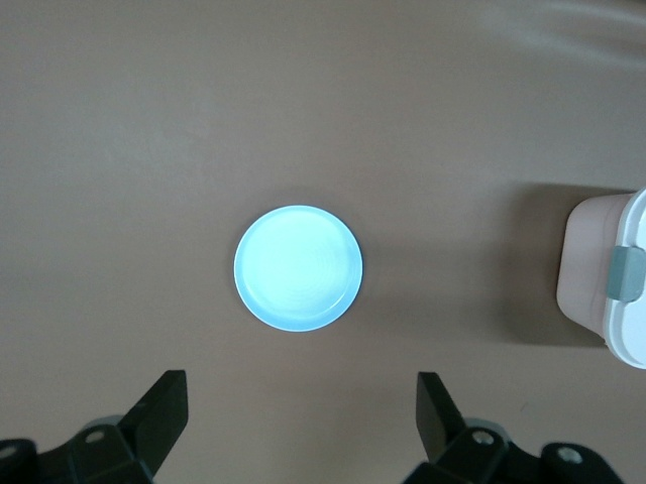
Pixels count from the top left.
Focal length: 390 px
Q: distance camera the spot at pixel (574,159)
A: About 59.8 centimetres.
Q: If I'm looking through this camera, how far away is the spot at pixel (245,235)?
A: I'd estimate 55.5 centimetres.
Q: Say the depth of the spot at pixel (497,326).
A: It's 62.1 centimetres away.
Q: Let me know the depth of the spot at pixel (584,256).
A: Estimated at 54.3 centimetres.
